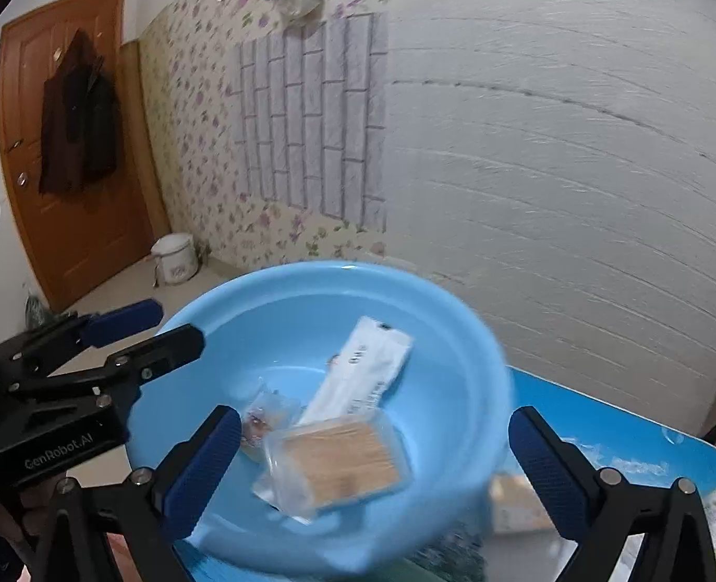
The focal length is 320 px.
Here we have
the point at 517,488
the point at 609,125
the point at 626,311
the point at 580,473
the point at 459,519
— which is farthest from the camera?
the point at 626,311

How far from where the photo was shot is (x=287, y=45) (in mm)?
719

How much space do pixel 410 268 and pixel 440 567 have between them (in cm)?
76.4

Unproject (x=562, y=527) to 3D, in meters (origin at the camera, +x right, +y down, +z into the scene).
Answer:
(0.054, 0.062, 0.054)

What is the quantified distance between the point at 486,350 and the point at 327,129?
79.6 centimetres

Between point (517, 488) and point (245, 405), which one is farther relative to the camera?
point (245, 405)

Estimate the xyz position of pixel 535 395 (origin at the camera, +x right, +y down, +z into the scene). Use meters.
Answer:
(0.177, 0.102, 0.271)

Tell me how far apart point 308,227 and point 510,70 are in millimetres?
764

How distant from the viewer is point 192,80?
102.8 cm

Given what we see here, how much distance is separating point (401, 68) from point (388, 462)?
0.747 metres

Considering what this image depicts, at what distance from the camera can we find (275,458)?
0.208 metres

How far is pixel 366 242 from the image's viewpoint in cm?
91.9

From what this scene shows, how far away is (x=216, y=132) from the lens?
3.596ft

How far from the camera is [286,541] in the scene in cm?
10.5

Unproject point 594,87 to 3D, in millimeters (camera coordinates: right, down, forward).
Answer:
(427, -392, 379)

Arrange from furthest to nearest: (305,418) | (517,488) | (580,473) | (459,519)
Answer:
(305,418) → (517,488) → (459,519) → (580,473)

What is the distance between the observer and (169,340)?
0.130 metres

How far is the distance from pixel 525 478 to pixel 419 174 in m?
0.678

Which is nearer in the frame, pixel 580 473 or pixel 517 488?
pixel 580 473

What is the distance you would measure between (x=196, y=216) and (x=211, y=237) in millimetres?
164

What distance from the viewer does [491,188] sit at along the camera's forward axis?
62.3cm

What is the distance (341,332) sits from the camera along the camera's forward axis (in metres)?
0.303

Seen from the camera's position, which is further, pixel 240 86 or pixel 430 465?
pixel 240 86
